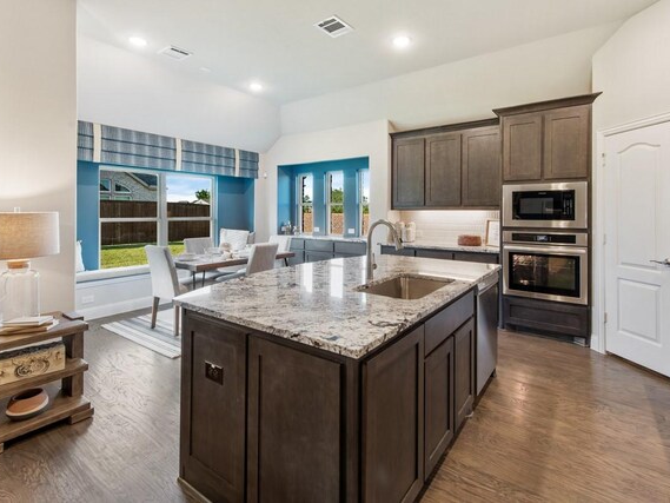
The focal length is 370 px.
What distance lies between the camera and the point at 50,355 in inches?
91.4

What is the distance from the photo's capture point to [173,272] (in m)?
4.03

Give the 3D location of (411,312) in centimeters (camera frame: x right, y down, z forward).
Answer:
(32, 26, 159)

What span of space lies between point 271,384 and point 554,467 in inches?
66.9

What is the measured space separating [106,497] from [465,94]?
519cm

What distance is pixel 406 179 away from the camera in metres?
5.50

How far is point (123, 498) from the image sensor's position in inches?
68.9

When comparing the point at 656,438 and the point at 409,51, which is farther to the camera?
the point at 409,51

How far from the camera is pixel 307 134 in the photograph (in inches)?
260

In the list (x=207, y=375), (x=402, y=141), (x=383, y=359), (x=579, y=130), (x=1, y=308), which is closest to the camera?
(x=383, y=359)

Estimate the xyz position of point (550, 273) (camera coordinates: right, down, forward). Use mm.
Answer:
(2311, 240, 4116)

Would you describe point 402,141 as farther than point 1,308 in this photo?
Yes

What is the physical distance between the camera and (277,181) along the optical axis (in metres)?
7.08

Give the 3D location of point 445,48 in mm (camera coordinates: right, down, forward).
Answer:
(1200, -2206, 4125)

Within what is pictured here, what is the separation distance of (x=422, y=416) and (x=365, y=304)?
1.82ft

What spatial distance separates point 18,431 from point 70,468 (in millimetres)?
477

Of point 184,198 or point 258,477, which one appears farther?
point 184,198

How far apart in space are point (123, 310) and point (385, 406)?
4.88 m

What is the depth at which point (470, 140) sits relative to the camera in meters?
4.90

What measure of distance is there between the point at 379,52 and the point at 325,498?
4.25 meters

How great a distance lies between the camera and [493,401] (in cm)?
278

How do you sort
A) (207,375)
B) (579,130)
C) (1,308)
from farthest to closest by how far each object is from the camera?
1. (579,130)
2. (1,308)
3. (207,375)

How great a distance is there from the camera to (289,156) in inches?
270
